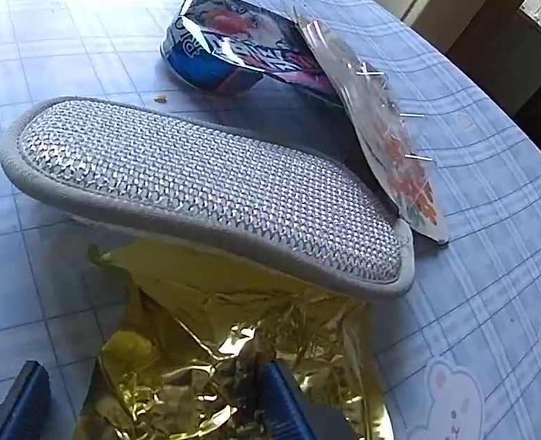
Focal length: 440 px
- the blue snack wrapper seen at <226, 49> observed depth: 203 millimeters
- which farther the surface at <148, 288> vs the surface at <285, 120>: the surface at <285, 120>
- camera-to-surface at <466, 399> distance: 187 millimeters
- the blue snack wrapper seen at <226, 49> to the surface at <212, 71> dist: 14 millimeters
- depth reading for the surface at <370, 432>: 133 millimeters
